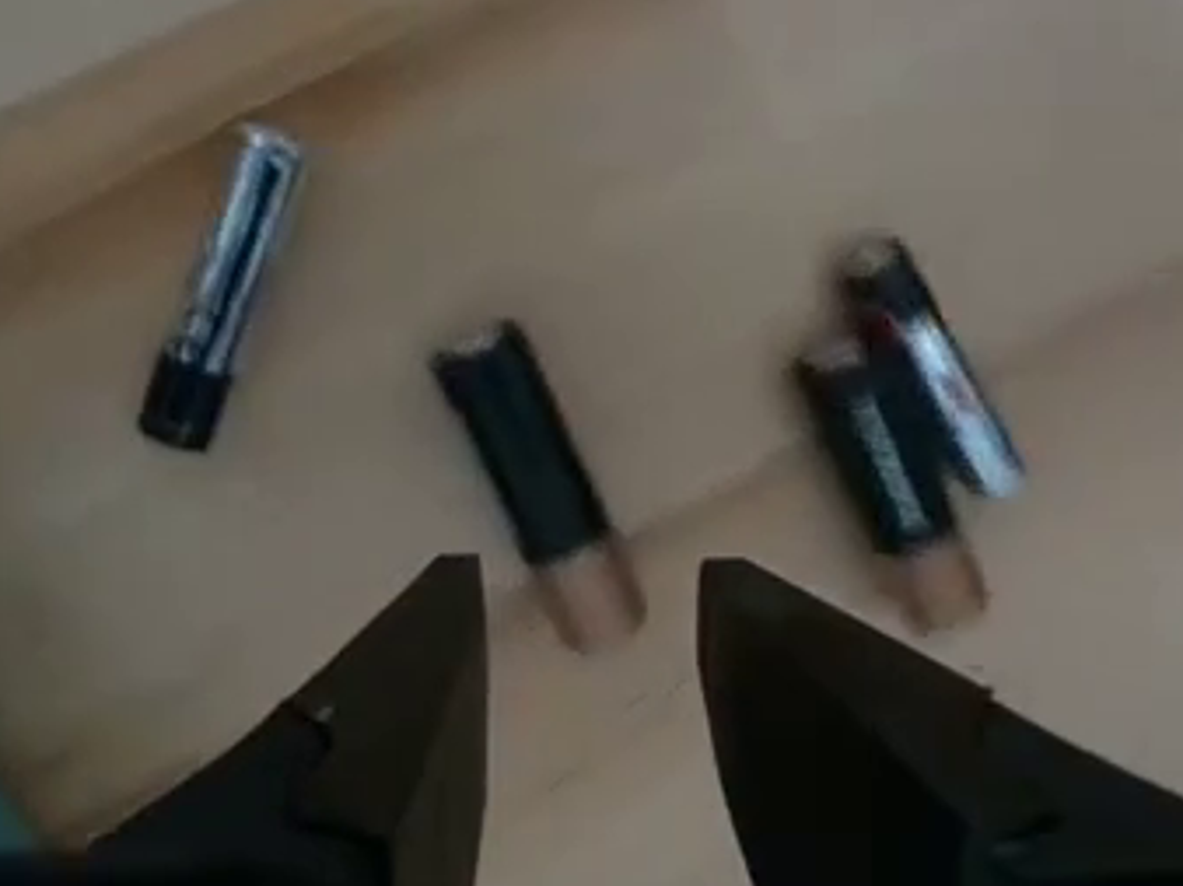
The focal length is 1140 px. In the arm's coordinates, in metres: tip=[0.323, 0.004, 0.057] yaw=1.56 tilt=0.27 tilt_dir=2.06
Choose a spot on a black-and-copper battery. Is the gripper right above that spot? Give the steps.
Black-and-copper battery: pixel (491, 379)
Spot straight below the gripper: (475, 469)
Gap right in the picture ≈ 0.002 m
Gap up in the picture ≈ 0.013 m
Picture right, in the arm's axes = (cos(yaw), sin(yaw)) = (cos(1.56), sin(1.56)) = (0.011, 1.000)
Picture up, in the arm's axes = (-sin(yaw), cos(yaw)) = (-1.000, 0.011)
Move = gap right · picture right + gap up · picture up = 0.002 · (0.011, 1.000) + 0.013 · (-1.000, 0.011) = (-0.013, 0.002) m
Goal = tip + move = (0.323, 0.004) + (-0.013, 0.002) = (0.310, 0.006) m
Distance to move = √((-0.013)² + 0.002²) = 0.013 m
Lined up (within 0.02 m)? 0.013 < 0.02, so yes
